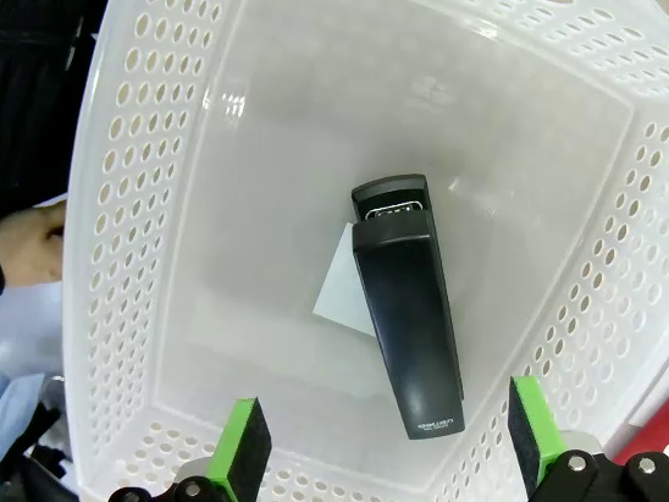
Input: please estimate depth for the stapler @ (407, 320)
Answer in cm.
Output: about 15.9cm
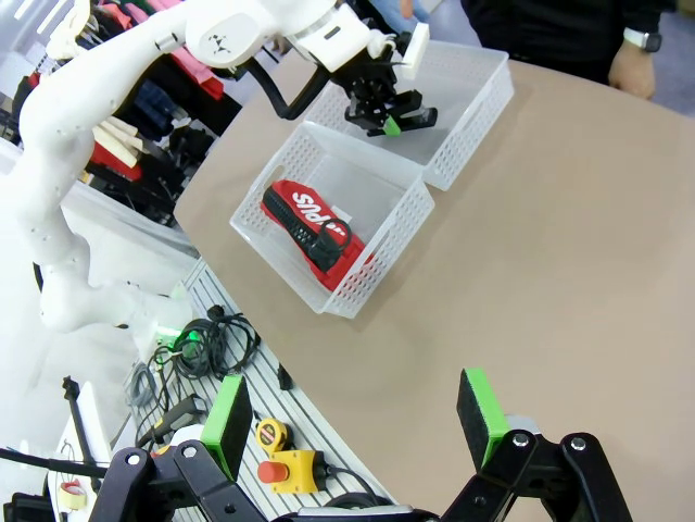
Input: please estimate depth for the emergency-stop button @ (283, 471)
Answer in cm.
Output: about 57.4cm
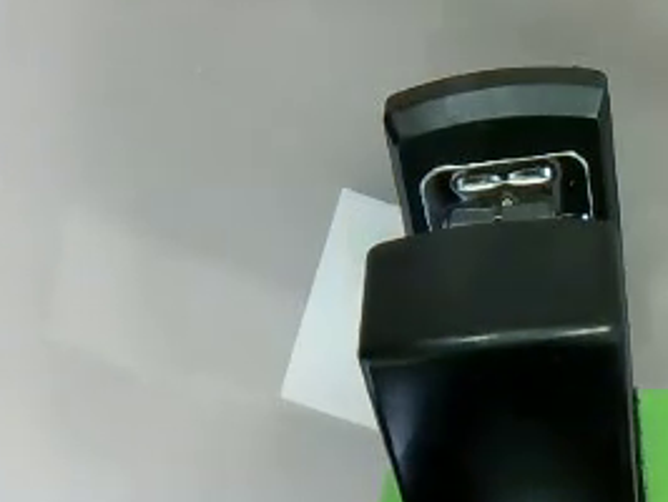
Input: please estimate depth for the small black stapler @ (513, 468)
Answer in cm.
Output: about 9.7cm
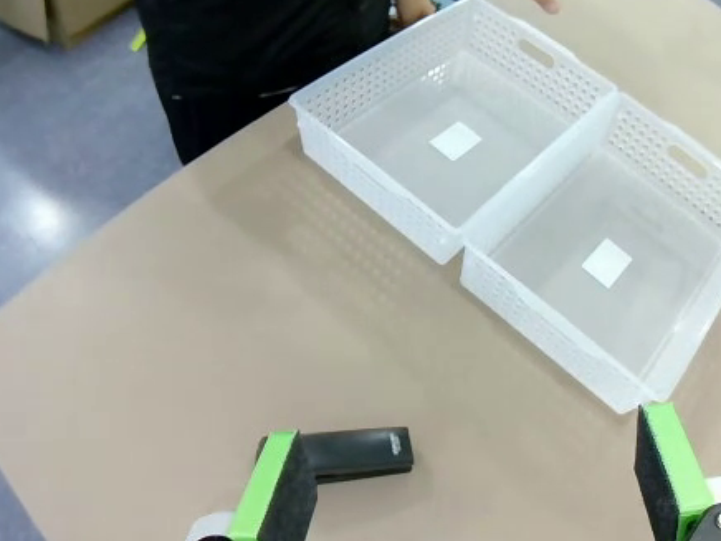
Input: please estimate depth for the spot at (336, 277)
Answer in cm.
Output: about 54.5cm
